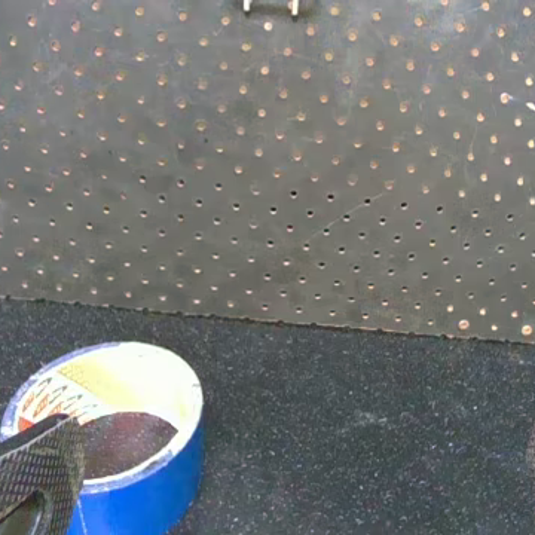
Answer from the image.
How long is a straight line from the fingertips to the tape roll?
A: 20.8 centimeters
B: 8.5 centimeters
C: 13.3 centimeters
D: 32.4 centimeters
A

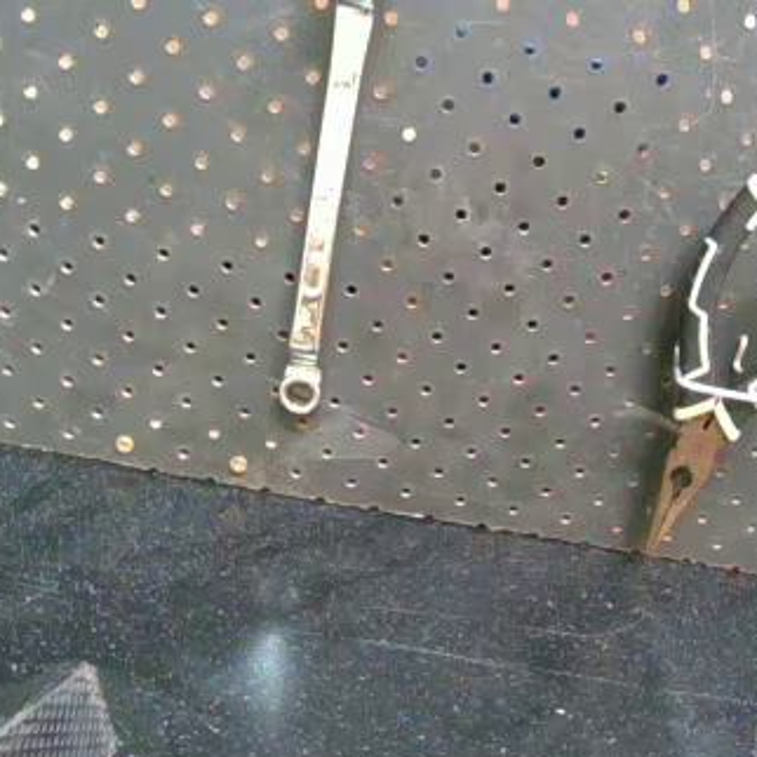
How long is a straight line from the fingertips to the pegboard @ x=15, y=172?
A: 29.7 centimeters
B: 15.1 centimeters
A

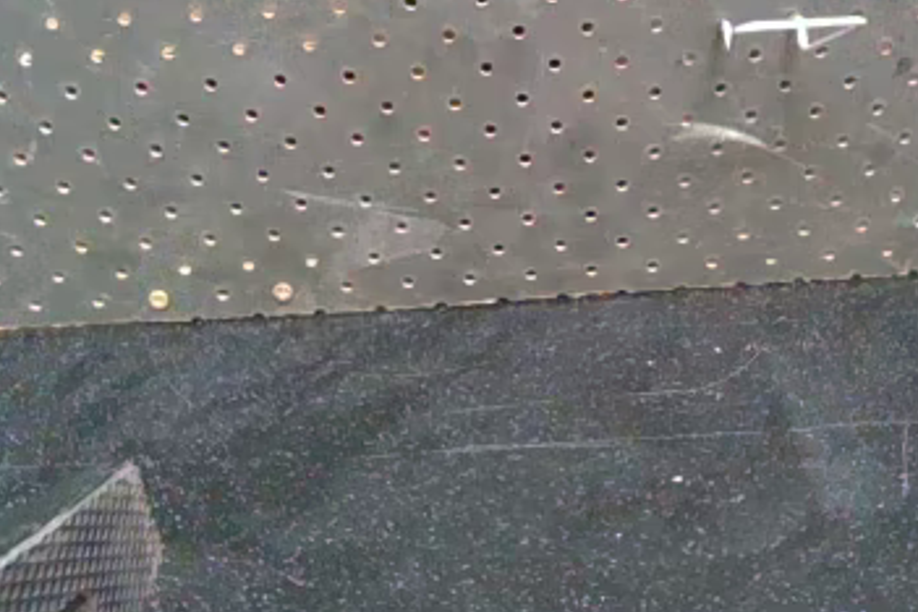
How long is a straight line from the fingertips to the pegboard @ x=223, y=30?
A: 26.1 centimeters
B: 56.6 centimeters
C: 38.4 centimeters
A

